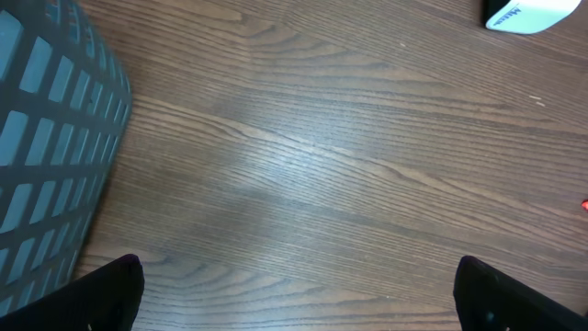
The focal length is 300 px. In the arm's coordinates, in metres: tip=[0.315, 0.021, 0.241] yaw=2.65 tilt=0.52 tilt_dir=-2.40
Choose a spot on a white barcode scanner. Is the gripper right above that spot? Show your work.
White barcode scanner: pixel (517, 17)
Spot straight below the gripper: (253, 202)
Error right in the picture ≈ 0.321 m
Error up in the picture ≈ 0.232 m
Picture right, in the arm's axes = (cos(yaw), sin(yaw)) = (cos(2.65), sin(2.65)) = (-0.882, 0.472)
Picture up, in the arm's axes = (-sin(yaw), cos(yaw)) = (-0.472, -0.882)
Move = error right · picture right + error up · picture up = 0.321 · (-0.882, 0.472) + 0.232 · (-0.472, -0.882) = (-0.393, -0.053) m
Target = tip + move = (0.315, 0.021) + (-0.393, -0.053) = (-0.078, -0.032) m
Length of the move = √((-0.393)² + (-0.053)²) = 0.397 m
Lined up (within 0.02 m)? 0.397 ≥ 0.02, so no
